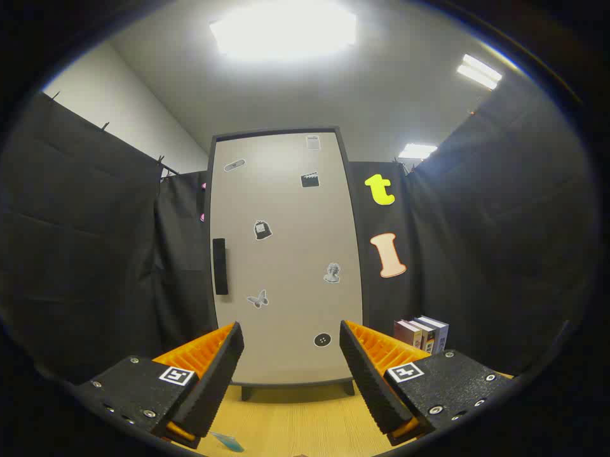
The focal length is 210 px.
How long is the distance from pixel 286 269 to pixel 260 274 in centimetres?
5.8

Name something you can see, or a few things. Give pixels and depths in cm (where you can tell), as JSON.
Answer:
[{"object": "wooden table", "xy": [294, 422]}, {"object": "cabinet door", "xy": [288, 254], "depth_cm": 45.3}]

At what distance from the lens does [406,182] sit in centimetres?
141.1

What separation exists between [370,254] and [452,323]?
0.687 meters

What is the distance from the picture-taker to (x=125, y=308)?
63.6cm

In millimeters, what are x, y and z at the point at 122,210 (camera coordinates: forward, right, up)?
(781, -952, 125)

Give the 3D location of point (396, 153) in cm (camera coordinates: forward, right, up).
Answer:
(285.5, 144.9, 134.8)

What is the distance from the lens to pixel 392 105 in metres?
1.806

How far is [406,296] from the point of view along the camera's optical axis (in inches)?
41.16

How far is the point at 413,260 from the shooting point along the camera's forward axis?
1139mm

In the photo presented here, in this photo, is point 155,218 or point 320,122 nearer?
point 155,218

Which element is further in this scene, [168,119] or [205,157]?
[205,157]

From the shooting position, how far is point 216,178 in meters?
0.486

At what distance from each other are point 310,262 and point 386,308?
33.60 inches

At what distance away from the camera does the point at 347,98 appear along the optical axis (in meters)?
1.759

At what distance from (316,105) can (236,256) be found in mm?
2159

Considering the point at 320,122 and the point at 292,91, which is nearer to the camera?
the point at 292,91

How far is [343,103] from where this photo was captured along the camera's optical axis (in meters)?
1.839
